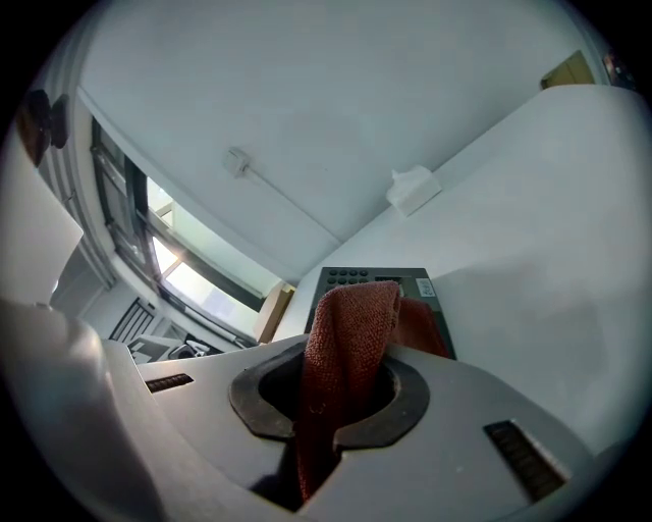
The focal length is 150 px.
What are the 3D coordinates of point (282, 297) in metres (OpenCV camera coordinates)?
(-0.214, 0.166, 0.663)

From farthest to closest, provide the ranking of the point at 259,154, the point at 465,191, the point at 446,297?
the point at 259,154, the point at 465,191, the point at 446,297

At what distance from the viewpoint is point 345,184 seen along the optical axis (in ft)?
1.488

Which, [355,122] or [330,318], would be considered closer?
[330,318]

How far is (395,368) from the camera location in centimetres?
6.4

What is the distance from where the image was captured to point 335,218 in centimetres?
53.4

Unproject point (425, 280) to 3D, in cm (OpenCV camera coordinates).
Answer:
(10.0, 2.2, 14.7)

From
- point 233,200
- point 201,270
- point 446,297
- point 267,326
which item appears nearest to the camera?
point 446,297

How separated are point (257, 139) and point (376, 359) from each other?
1.968 ft

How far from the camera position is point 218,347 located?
2.639m

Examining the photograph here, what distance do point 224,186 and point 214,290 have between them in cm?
266.3

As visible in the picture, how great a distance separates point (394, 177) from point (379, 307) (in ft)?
1.002

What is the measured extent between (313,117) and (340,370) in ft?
1.761

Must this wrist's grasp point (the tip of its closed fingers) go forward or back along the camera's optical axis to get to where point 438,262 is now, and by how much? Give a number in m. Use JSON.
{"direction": "forward", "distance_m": 0.073}

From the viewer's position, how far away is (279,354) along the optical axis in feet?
0.244

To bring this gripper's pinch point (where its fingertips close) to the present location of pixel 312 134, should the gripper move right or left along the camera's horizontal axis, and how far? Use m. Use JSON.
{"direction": "left", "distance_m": 0.046}

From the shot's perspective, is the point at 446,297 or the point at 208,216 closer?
the point at 446,297

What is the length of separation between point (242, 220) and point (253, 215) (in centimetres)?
6.1

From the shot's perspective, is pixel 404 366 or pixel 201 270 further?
pixel 201 270

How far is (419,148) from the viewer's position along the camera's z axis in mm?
346

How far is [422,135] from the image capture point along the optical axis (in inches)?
12.67

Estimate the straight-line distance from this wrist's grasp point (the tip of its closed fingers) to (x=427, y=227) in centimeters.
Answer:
23.7

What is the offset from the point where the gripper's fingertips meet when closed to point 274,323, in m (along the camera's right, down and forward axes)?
(-0.238, 0.225, 0.518)

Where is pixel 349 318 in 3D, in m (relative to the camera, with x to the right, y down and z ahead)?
(0.010, 0.031, 0.079)

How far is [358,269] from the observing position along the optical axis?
170mm

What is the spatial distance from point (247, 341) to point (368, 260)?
2.986 m

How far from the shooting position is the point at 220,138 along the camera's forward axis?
0.384m
